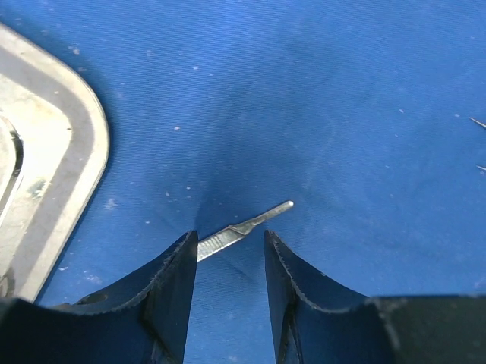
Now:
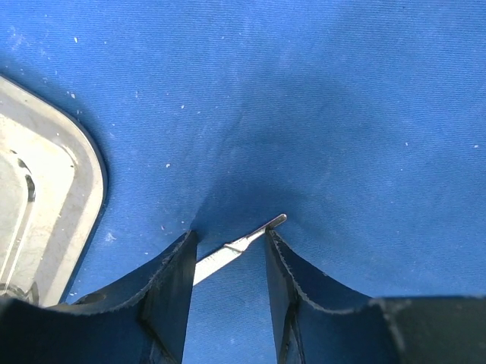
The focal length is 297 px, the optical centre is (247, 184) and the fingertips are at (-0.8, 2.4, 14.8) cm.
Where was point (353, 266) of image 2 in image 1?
[352, 231]
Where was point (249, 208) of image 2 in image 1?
[256, 174]
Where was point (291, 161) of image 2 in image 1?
[297, 127]
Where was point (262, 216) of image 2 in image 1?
[267, 184]
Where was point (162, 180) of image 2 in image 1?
[170, 143]
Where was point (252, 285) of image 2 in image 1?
[253, 258]
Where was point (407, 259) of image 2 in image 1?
[400, 222]
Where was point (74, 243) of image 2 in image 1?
[67, 212]
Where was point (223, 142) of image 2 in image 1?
[233, 106]
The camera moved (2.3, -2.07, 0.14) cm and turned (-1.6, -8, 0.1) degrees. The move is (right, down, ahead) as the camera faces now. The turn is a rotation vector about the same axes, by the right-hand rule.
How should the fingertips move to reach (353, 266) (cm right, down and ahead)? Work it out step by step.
Match in image 1: (352, 231)
Lens distortion: small
Corrected for the turn = (352, 231) rotated by (1.6, 8, -0.1) degrees = (401, 225)
Disparity in x = 401 - 353 = 48 px
Pixels from centre = 401 - 247 = 154 px
Depth = (focal length * move right - pixels from centre * move ahead) / disparity = (297 * 2.3 - 154 * 0.14) / 48 = (683.1 - 21.56) / 48 = 661.54 / 48 = 13.8 cm
Right of the camera = (x - centre x) * depth / focal length = (353 - 247) * 13.8 / 297 = 4.9 cm
Down from the camera = (y - centre y) * depth / focal length = (266 - 184) * 13.8 / 297 = 3.8 cm
Offset = (right, down, depth) - fingertips = (4.9, 3.8, 13.8) - (-0.8, 2.4, 14.8) = (5.7, 1.4, -1.0) cm
Between the fingers? no
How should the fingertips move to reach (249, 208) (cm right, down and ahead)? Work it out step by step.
Match in image 1: (256, 174)
Lens distortion: small
Corrected for the turn = (256, 174) rotated by (1.6, 8, -0.1) degrees = (298, 165)
Disparity in x = 298 - 249 = 49 px
Pixels from centre = 298 - 247 = 51 px
Depth = (focal length * move right - pixels from centre * move ahead) / disparity = (297 * 2.3 - 51 * 0.14) / 49 = (683.1 - 7.14) / 49 = 675.96 / 49 = 13.8 cm
Right of the camera = (x - centre x) * depth / focal length = (249 - 247) * 13.8 / 297 = 0.1 cm
Down from the camera = (y - centre y) * depth / focal length = (208 - 184) * 13.8 / 297 = 1.1 cm
Offset = (right, down, depth) - fingertips = (0.1, 1.1, 13.8) - (-0.8, 2.4, 14.8) = (0.9, -1.3, -1.0) cm
Between the fingers? maybe
